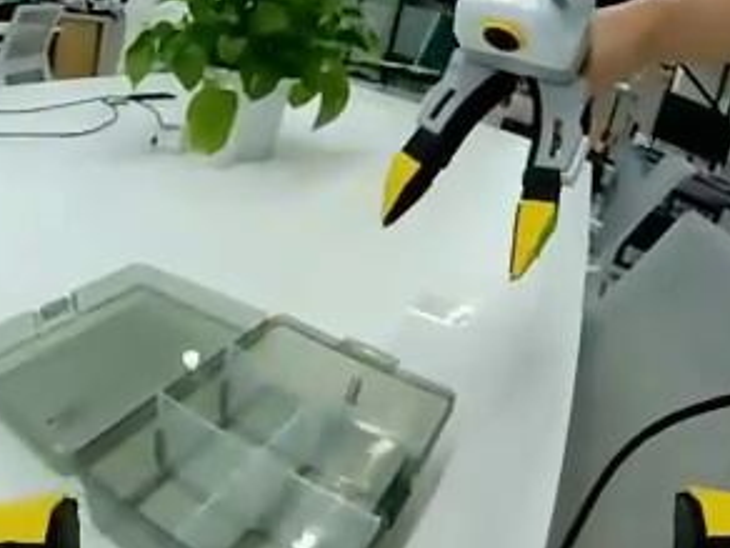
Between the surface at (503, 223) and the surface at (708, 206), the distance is two thousand two hundred ninety-five millimetres.
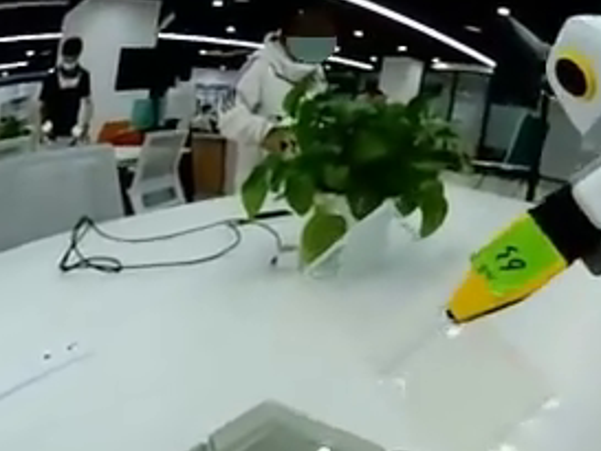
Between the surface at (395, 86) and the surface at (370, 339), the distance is five thousand five hundred forty millimetres.
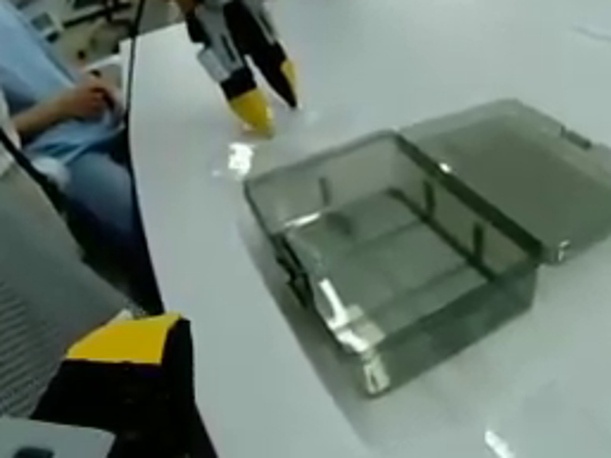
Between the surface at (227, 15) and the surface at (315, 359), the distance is three hundred twenty-eight millimetres.
